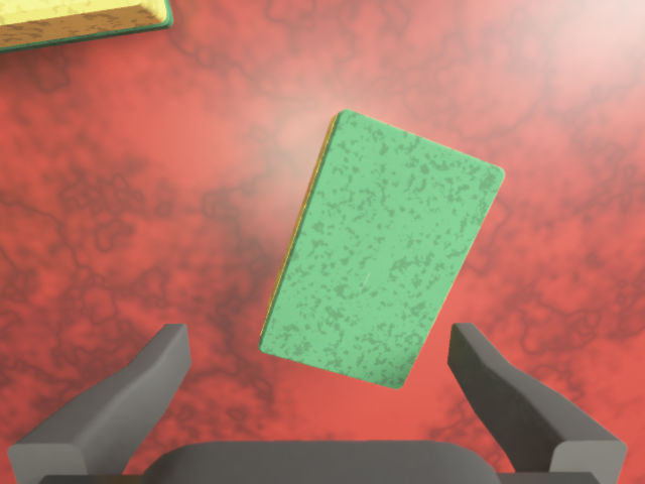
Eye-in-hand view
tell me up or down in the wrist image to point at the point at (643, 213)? Up
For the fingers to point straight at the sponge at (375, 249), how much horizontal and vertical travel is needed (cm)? Right: 1.9 cm; up: 4.1 cm
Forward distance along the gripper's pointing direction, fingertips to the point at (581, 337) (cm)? Roughly 3.4 cm
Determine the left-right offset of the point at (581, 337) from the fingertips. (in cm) Right: 13.0 cm
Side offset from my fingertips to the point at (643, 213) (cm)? Right: 14.5 cm
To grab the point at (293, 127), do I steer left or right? Left
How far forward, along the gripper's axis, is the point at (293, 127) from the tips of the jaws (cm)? Roughly 3.0 cm
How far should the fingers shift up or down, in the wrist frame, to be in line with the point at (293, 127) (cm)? Up: 8.1 cm
